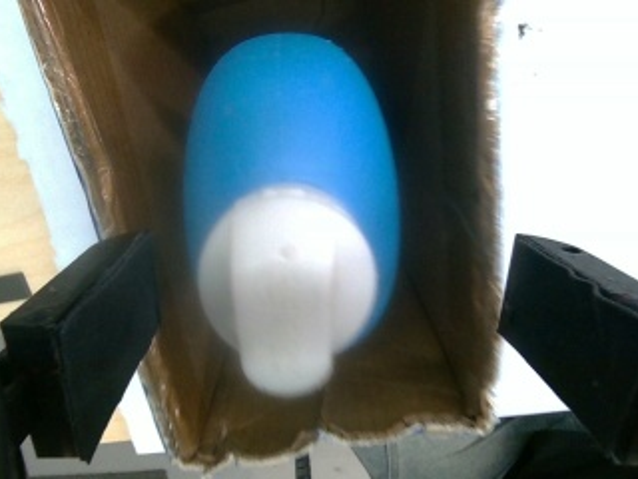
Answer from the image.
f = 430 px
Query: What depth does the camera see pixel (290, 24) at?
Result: 0.24 meters
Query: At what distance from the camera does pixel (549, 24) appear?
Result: 0.24 meters
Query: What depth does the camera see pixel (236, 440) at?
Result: 0.14 meters
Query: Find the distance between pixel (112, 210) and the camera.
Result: 0.09 meters
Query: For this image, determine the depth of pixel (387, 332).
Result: 0.15 meters
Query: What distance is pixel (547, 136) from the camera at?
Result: 0.26 meters
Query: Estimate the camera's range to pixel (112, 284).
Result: 0.07 meters
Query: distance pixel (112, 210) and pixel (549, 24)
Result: 0.25 meters
